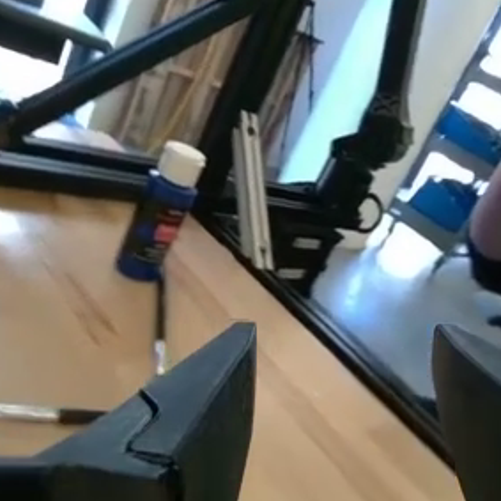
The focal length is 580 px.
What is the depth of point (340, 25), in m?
3.41
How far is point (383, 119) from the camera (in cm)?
70.4
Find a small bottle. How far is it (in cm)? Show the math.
Position in the image: (165, 206)
Edges: (136, 278), (187, 146)
Apparent size = √((187 − 136)² + (278 − 146)²) = 142 px
Real size ≈ 10.1 cm
Distance = focal length × real size ÷ apparent size = 580 × 10.1 ÷ 142 = 41.3 cm
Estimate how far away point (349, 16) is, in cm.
338.9
